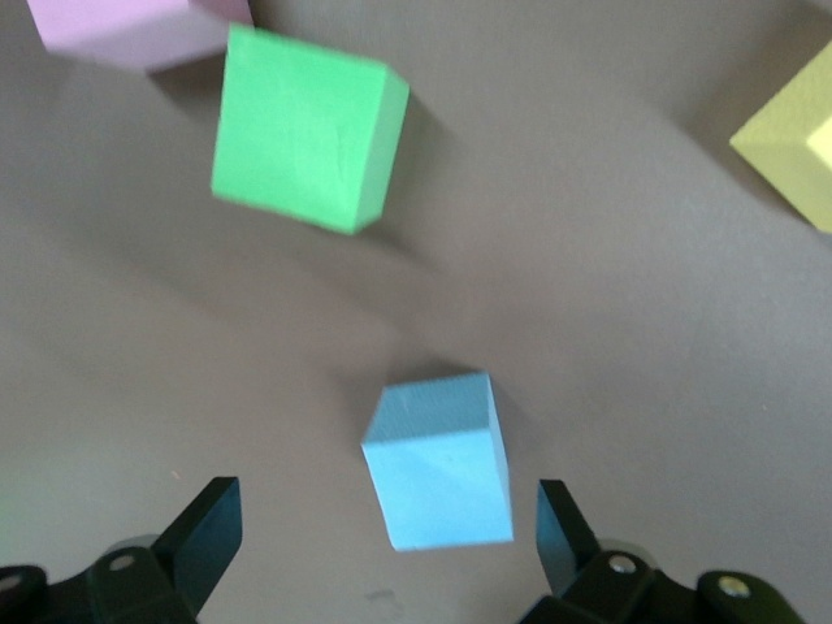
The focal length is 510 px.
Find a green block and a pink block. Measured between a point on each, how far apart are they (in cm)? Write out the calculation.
Green block: at (307, 134), depth ~ 18.8 cm
Pink block: at (129, 27), depth ~ 18.6 cm
Offset across the image ~ 7.7 cm
Depth offset = 18.8 - 18.6 = 0.2 cm
Total distance = sqrt(offset across the image**2 + depth offset**2) = sqrt(7.7**2 + 0.2**2) = 7.7 cm
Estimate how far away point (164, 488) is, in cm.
33.1
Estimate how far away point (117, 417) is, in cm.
31.8
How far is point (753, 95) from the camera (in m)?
0.22
